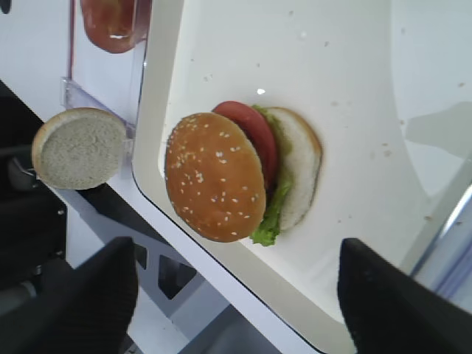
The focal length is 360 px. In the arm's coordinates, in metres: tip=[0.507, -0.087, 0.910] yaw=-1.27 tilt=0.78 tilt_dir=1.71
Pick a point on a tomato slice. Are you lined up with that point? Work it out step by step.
Tomato slice: at (256, 128)
Spot straight below the gripper: (392, 181)
Offset right in the image ≈ -0.072 m
Offset up in the image ≈ 0.027 m
Image right, in the arm's axes = (cos(yaw), sin(yaw)) = (cos(-1.27), sin(-1.27)) = (0.296, -0.955)
Image up, in the arm's axes = (-sin(yaw), cos(yaw)) = (0.955, 0.296)
Move = offset right × image right + offset up × image up = -0.072 × (0.296, -0.955) + 0.027 × (0.955, 0.296) = (0.004, 0.077) m
New position = tip + move = (0.507, -0.087) + (0.004, 0.077) = (0.511, -0.010) m
Distance to move = √(0.004² + 0.077²) = 0.077 m
Lined up (within 0.02 m)? 0.077 ≥ 0.02, so no
